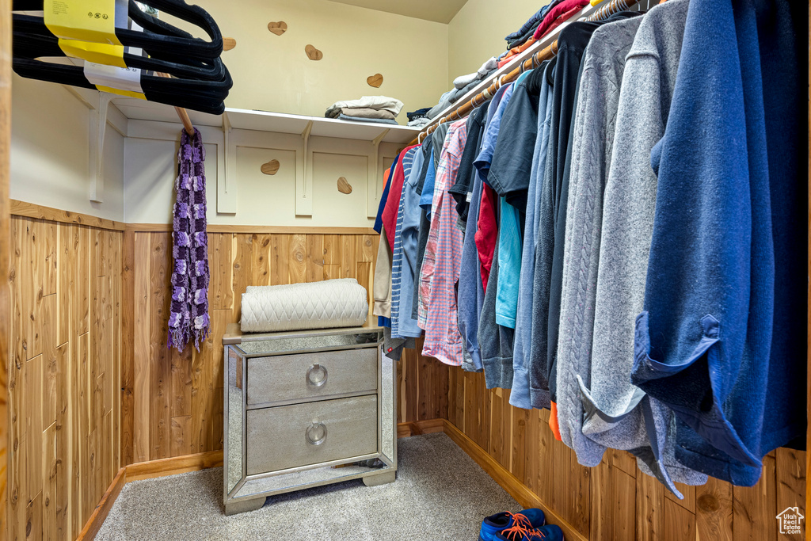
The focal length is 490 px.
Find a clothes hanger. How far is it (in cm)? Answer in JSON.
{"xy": [148, 85], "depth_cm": 84.2}
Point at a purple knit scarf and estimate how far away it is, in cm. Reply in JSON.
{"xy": [189, 248], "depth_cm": 182.3}
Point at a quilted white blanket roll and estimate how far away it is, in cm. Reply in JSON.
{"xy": [305, 306], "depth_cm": 178.9}
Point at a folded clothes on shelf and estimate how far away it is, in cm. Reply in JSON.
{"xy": [366, 104], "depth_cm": 192.6}
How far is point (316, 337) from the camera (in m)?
1.776
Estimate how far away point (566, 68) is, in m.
0.943
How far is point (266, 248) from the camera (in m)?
2.046
